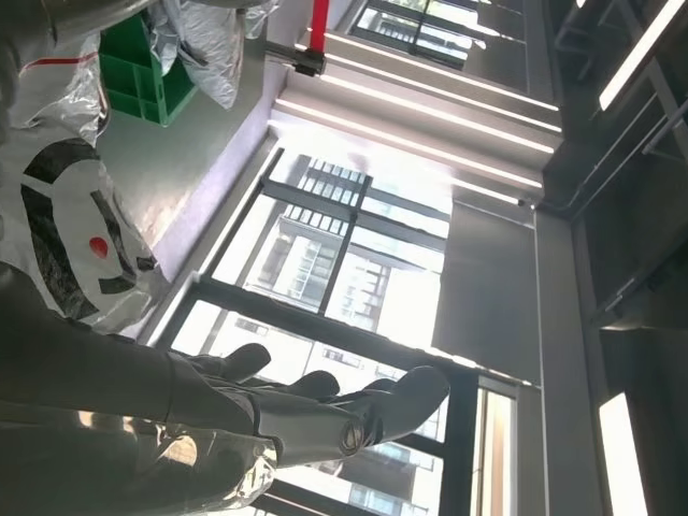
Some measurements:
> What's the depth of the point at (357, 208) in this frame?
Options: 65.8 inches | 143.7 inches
143.7 inches
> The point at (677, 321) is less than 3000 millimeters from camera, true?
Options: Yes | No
Yes
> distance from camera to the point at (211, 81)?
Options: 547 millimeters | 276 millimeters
547 millimeters
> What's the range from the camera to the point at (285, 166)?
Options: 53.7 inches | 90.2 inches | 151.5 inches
151.5 inches
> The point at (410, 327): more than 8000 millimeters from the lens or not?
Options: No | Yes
No
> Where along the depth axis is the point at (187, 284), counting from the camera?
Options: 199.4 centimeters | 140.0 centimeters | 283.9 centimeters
283.9 centimeters
